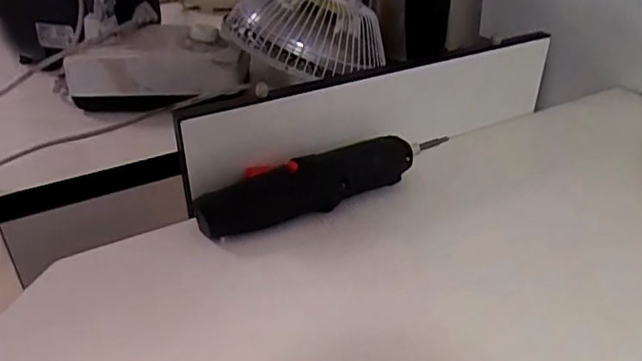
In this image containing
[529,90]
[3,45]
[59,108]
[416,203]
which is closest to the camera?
[416,203]

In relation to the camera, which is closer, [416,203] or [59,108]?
[416,203]

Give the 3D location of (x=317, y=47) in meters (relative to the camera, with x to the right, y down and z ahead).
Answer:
(-0.003, -0.140, 0.589)

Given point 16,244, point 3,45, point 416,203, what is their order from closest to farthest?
point 416,203
point 16,244
point 3,45

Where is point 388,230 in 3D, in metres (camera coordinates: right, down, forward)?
(0.054, 0.040, 0.445)

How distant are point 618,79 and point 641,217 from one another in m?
0.34

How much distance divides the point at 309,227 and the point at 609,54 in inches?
19.53

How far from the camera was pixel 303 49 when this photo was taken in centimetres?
57.7

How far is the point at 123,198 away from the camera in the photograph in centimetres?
53.7

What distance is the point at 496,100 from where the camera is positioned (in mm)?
582

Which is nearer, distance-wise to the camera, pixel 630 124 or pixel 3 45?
pixel 630 124

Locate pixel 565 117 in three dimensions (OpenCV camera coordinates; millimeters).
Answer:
(265, -68, 607)

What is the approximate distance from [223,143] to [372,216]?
14.0 centimetres

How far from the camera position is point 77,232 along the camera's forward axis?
543 millimetres

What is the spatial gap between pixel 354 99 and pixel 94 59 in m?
0.31

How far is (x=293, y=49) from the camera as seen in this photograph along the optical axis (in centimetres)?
56.8

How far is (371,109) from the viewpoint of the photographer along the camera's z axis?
0.51 meters

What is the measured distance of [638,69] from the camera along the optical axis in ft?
2.33

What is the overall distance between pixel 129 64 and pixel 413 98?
1.157ft

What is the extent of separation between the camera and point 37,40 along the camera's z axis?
30.61 inches

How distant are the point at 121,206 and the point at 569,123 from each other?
0.47 m

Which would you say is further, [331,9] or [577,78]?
[577,78]
